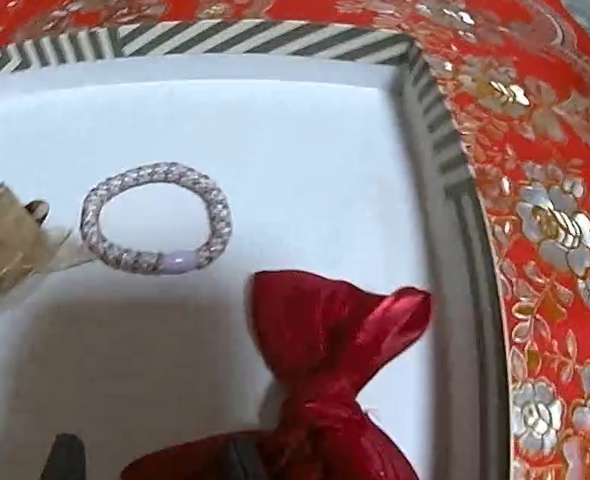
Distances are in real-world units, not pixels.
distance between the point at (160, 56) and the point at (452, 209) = 15.2 centimeters.
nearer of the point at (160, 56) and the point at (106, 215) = The point at (106, 215).
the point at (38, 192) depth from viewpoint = 18.2 centimeters.
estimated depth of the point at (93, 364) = 13.8 centimeters.
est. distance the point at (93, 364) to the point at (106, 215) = 6.4 centimeters.
